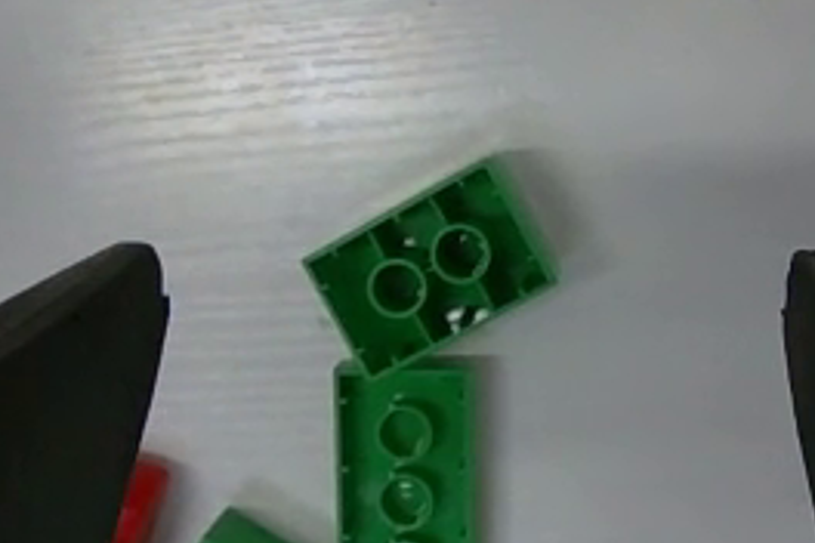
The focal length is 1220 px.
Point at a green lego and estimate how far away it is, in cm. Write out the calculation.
Location: (443, 263)
Edge pixels: (337, 322), (530, 217)
Apparent span = √((530 − 337)² + (322 − 217)²) = 220 px
Real span ≈ 4.9 cm
Distance from the camera = focal length × real span / apparent span = 1220 × 4.9 / 220 = 27.2 cm
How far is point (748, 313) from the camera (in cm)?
28.1
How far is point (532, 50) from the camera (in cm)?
28.2
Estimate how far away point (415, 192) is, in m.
0.286
